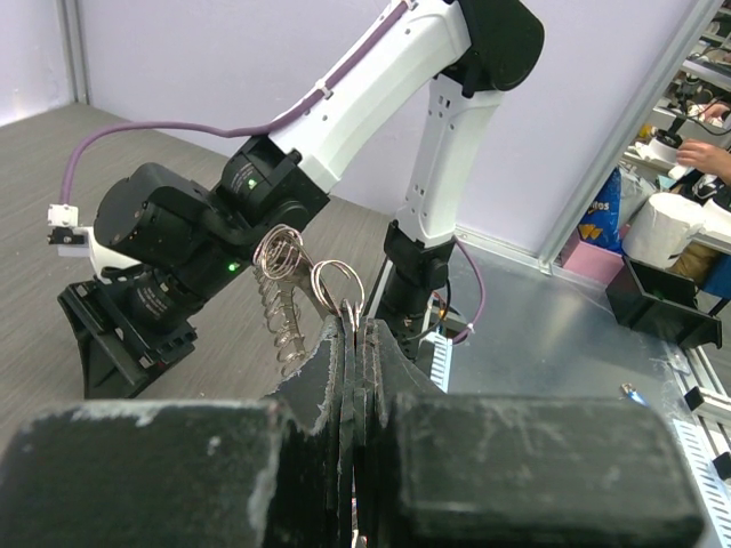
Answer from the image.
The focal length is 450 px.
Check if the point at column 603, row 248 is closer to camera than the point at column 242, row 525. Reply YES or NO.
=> NO.
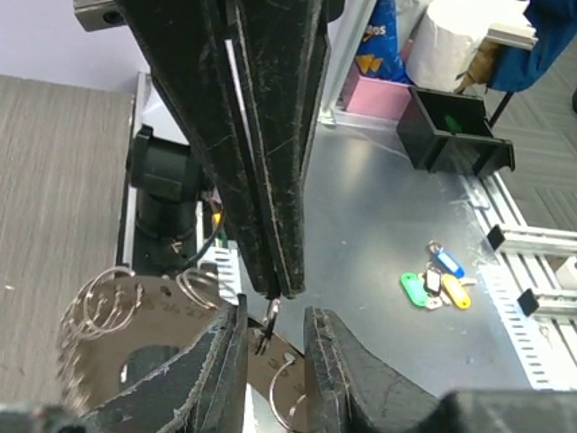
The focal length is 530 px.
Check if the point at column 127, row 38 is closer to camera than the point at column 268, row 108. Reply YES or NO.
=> NO.
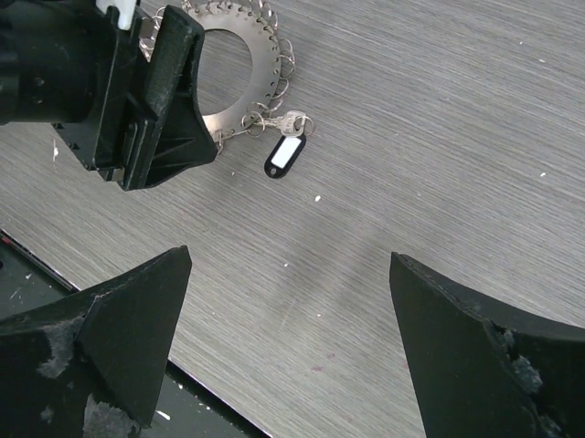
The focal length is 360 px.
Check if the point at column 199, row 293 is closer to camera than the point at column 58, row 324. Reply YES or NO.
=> NO.
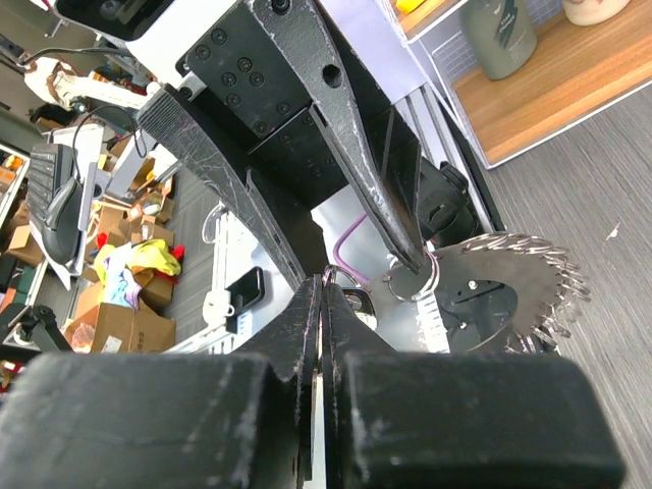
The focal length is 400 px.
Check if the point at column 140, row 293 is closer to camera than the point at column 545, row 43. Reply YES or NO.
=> NO.
